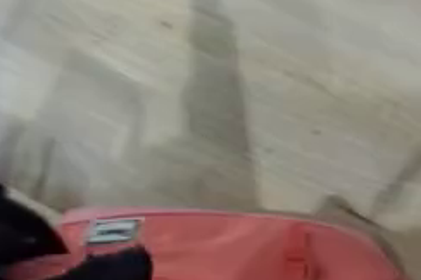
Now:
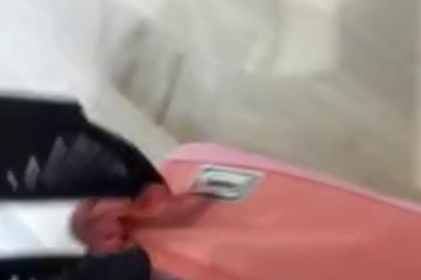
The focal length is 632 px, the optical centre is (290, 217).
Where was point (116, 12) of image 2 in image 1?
out of view
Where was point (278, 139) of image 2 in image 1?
[145, 192]
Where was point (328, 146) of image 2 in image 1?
[185, 189]
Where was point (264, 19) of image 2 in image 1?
[124, 105]
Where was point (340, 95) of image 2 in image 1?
[190, 150]
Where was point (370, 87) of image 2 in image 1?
[210, 141]
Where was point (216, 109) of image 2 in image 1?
[90, 179]
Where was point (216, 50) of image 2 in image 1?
[86, 134]
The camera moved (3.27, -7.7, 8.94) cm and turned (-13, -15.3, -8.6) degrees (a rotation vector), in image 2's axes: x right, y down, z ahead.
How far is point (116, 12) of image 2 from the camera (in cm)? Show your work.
Match in image 1: out of view, so can't triangulate
Depth ~ 36.5 cm
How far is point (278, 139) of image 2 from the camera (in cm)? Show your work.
Match in image 1: (145, 192)
Lens distortion: small
With the camera's turn undone = (145, 192) rotated by (13, 15.3, 8.6) degrees = (331, 37)
Parallax in y = 37 - 139 = -102 px
Pixels from centre = 37 - 217 = -180 px
Depth = (focal length * move down - pixels from centre * move ahead) / parallax = (632 * (-7.7) - (-180) * 8.94) / (-102) = (-4866.4 - (-1609.2)) / (-102) = -3257.2 / (-102) = 31.9 cm
